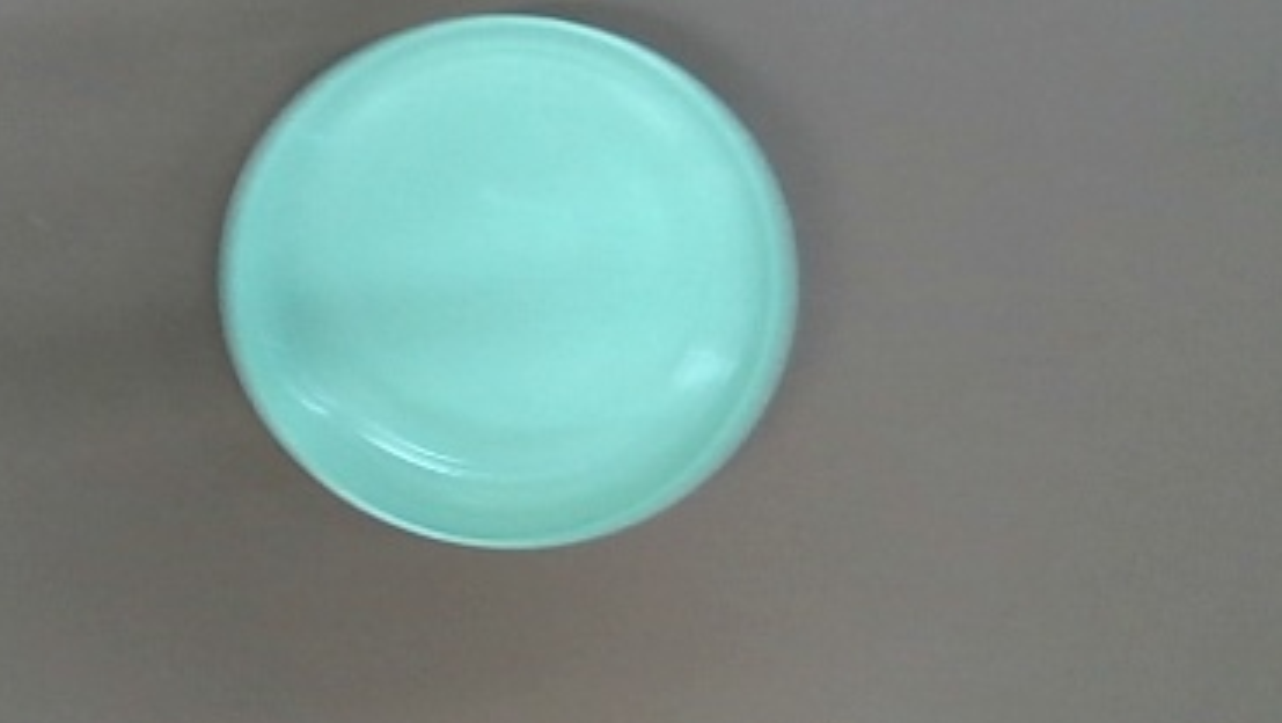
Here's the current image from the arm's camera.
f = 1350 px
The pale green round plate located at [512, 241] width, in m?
0.20 m.
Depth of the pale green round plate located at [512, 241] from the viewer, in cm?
49 cm.
